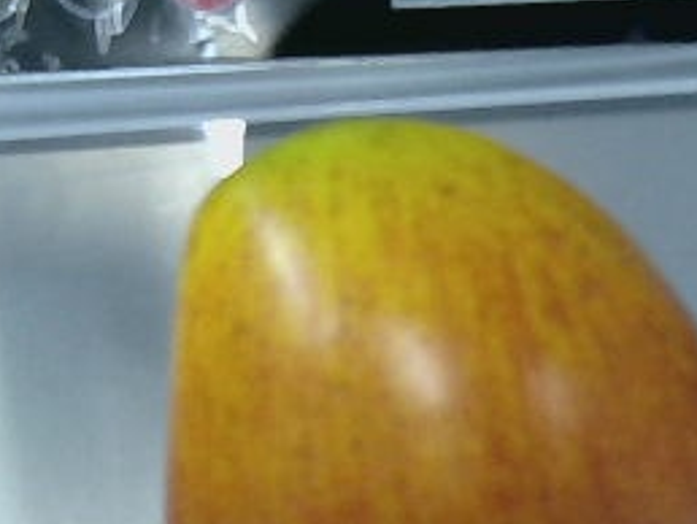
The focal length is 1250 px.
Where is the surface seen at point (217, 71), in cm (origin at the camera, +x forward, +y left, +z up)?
(16.3, 1.7, 2.4)

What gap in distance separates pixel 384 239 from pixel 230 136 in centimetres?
4.5

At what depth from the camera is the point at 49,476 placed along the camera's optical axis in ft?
0.544

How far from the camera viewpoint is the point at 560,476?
107 mm

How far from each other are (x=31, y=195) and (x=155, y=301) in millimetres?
20

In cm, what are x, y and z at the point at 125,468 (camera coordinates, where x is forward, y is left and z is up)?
(16.6, 3.0, -2.8)

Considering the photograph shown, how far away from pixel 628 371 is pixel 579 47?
0.062 metres

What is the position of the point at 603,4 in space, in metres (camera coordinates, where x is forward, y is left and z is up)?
(0.161, -0.032, 0.032)

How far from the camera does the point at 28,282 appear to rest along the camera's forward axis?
0.158 m

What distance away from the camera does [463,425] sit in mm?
106

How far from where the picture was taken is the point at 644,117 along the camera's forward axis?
0.151 metres

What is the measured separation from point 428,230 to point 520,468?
0.023 metres

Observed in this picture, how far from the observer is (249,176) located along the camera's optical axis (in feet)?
0.408

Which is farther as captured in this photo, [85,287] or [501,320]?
[85,287]

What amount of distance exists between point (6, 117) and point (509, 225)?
2.76 inches

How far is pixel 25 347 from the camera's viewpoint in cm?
16.0

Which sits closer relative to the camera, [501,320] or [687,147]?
[501,320]

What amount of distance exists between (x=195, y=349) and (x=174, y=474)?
0.012 metres

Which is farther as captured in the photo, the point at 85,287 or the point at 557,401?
the point at 85,287

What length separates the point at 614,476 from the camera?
10.8 cm

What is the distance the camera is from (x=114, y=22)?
162 mm
